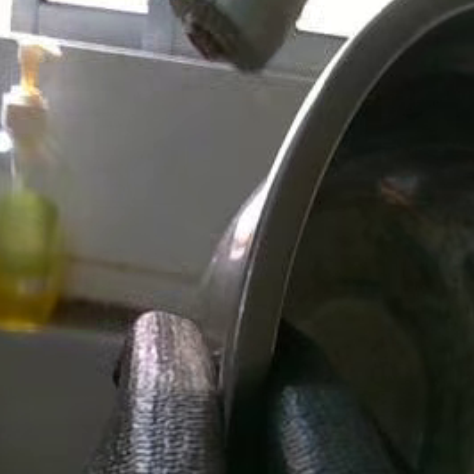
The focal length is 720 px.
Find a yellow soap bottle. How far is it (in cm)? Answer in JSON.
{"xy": [13, 268], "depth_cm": 48.9}
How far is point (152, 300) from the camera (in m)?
0.55
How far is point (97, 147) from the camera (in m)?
0.53
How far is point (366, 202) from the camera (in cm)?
15.7
